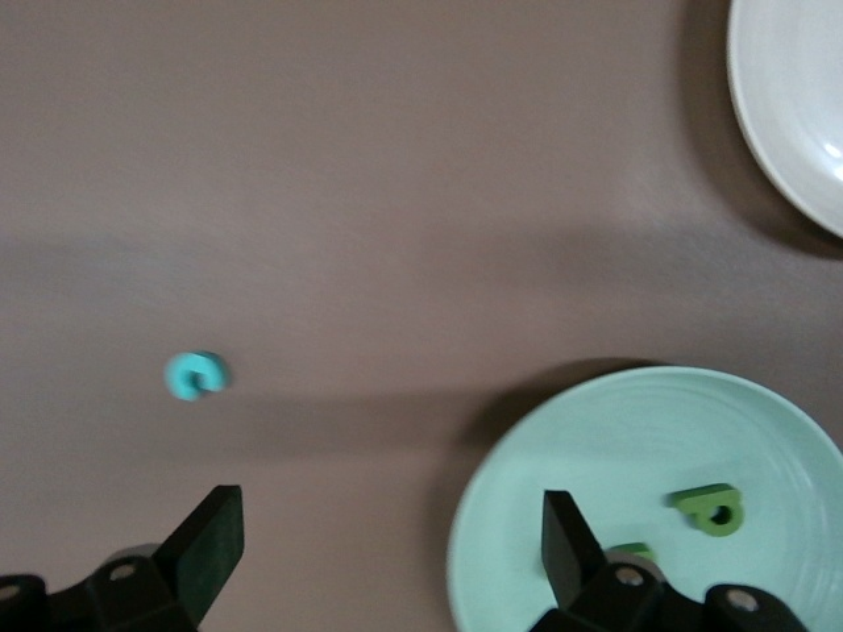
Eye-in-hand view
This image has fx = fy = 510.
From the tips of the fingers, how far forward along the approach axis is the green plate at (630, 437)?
8.9 centimeters
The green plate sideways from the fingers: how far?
11.2 centimeters right
